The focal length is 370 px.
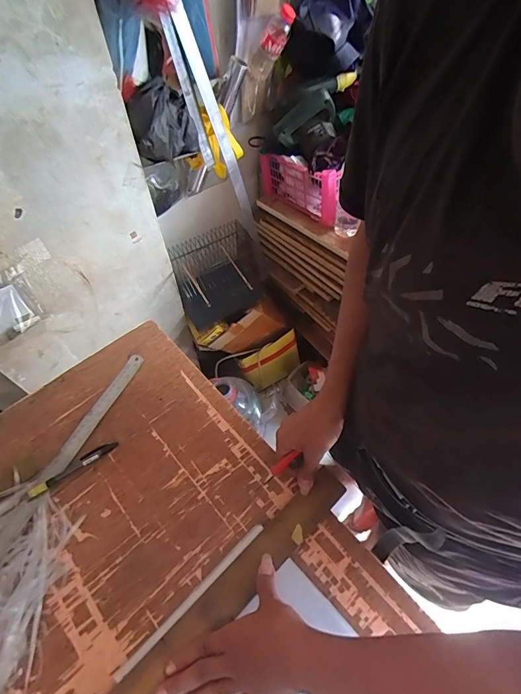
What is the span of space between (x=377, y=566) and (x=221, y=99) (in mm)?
939

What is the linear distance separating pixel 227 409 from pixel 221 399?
2.1cm

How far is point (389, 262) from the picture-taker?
26.7cm

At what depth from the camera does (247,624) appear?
414mm

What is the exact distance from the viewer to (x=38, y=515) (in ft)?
1.697

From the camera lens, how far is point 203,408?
2.005 ft

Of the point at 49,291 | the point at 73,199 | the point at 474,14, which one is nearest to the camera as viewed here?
the point at 474,14

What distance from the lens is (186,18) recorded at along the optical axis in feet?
2.139

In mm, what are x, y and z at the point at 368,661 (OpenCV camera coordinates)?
(91, 265, 315)

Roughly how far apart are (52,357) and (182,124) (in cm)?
59.0

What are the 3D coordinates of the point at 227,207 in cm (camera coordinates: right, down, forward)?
(-10.6, -44.9, 120.8)

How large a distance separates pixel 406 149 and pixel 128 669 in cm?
59.3

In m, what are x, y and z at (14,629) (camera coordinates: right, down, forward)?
(-0.293, 0.336, 0.445)

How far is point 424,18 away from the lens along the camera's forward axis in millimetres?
204

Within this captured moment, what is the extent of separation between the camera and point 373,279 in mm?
314

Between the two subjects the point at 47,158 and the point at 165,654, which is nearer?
the point at 165,654

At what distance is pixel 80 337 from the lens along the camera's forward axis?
0.898 metres

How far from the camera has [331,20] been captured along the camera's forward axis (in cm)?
83.0

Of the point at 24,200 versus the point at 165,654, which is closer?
the point at 165,654

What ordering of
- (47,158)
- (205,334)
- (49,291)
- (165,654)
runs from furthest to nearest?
(205,334)
(49,291)
(47,158)
(165,654)

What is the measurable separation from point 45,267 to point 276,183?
0.677 meters

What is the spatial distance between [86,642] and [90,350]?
25.57 inches
